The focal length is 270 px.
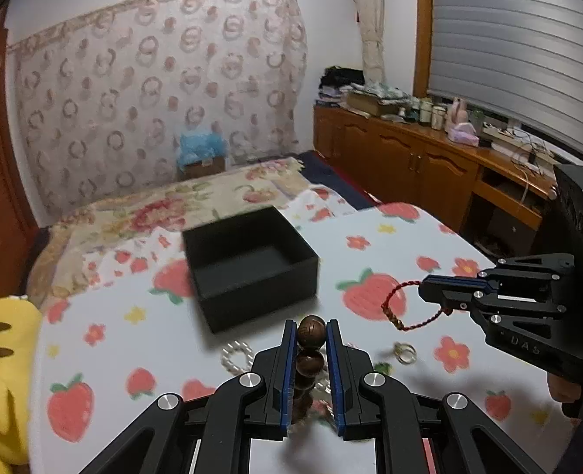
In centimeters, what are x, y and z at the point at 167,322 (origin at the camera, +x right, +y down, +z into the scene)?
(-14.3, 9.3, 27.2)

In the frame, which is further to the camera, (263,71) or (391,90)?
(263,71)

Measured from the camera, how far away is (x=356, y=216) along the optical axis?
44.4 cm

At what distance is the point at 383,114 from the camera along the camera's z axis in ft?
5.09

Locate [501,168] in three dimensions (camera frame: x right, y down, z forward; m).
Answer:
(0.934, -0.341, 0.912)

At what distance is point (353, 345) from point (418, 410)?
0.20 m

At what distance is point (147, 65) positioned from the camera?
140.5cm

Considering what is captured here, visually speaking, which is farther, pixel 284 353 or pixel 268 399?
pixel 284 353

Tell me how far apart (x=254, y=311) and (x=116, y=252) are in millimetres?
775

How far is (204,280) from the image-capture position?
32.6 centimetres

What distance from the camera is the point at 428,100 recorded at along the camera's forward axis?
1545mm

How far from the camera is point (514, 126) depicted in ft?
3.60

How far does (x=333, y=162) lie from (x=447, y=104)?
1.04 meters

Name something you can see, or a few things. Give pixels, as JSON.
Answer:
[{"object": "red cord bracelet", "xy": [404, 309]}]

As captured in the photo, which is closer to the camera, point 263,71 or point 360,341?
point 360,341

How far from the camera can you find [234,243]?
1.167 ft

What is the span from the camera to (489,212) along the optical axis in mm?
1254

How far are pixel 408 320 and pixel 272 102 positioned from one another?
2.07 metres
